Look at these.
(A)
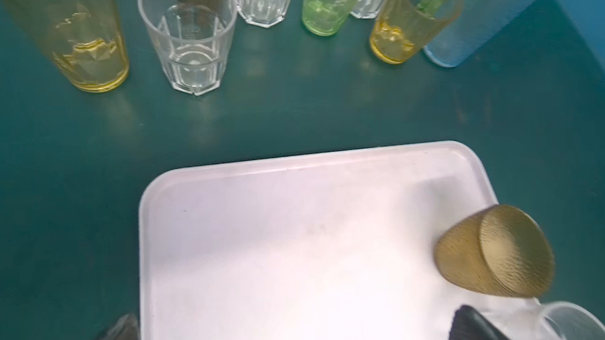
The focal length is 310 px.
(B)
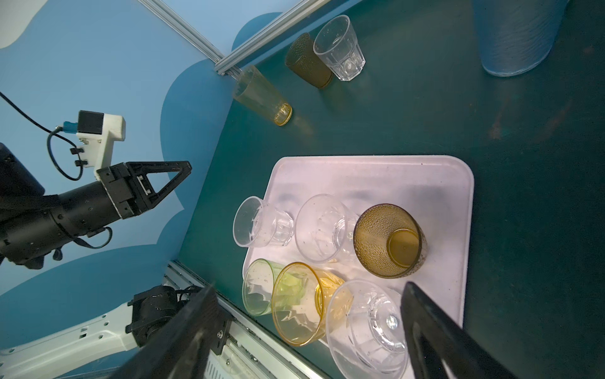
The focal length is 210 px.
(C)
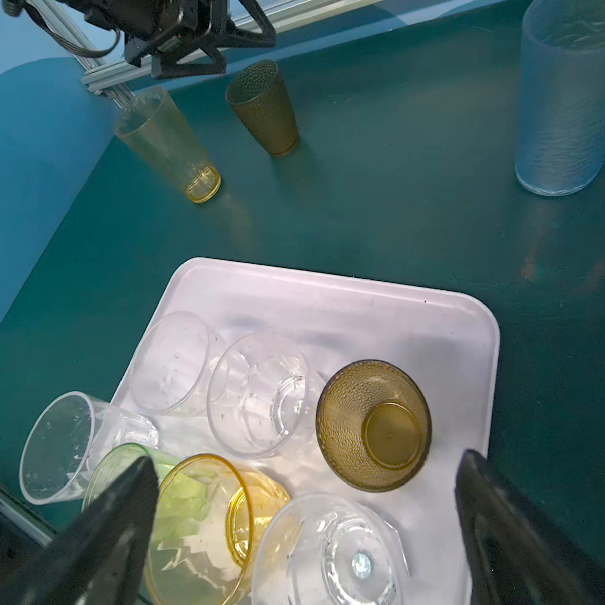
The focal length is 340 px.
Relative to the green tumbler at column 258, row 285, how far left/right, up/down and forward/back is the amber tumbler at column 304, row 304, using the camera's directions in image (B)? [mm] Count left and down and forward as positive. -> (-73, 11, -33)
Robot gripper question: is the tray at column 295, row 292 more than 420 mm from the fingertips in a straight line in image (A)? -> nope
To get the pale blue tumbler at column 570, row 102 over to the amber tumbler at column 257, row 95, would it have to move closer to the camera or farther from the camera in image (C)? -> farther
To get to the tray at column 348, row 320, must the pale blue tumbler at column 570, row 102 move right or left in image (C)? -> left
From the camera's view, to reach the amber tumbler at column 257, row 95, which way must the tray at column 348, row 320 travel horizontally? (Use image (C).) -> left
